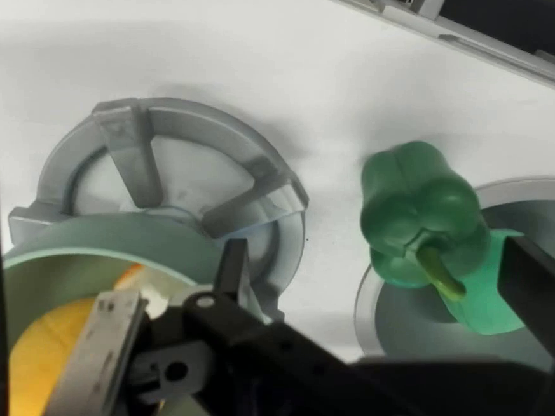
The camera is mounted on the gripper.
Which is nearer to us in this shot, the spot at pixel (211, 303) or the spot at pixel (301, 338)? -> I'd say the spot at pixel (301, 338).
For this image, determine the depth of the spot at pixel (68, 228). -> I'd estimate 0.180 metres.
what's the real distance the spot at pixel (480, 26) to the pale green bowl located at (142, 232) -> Approximately 0.527 metres.
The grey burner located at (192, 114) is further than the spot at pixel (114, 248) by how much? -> Around 0.030 metres deeper.
